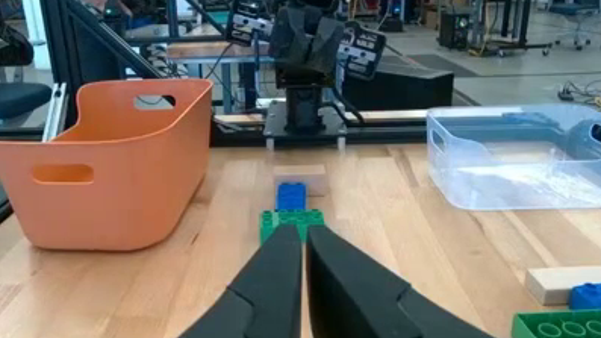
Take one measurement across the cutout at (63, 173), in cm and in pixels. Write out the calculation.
Real span ~ 5.6 cm
Edges: (32, 173), (93, 173)
Apparent span = 93 - 32 = 61 px
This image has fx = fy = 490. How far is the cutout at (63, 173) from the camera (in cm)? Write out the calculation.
Distance from the camera = focal length * real span / apparent span = 490 * 5.6 / 61 = 45.0 cm
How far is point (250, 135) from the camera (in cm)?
75.3
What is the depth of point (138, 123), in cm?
67.6
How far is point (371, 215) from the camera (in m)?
0.522
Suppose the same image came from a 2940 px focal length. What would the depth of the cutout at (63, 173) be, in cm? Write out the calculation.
Distance from the camera = focal length * real span / apparent span = 2940 * 5.6 / 61 = 269.9 cm
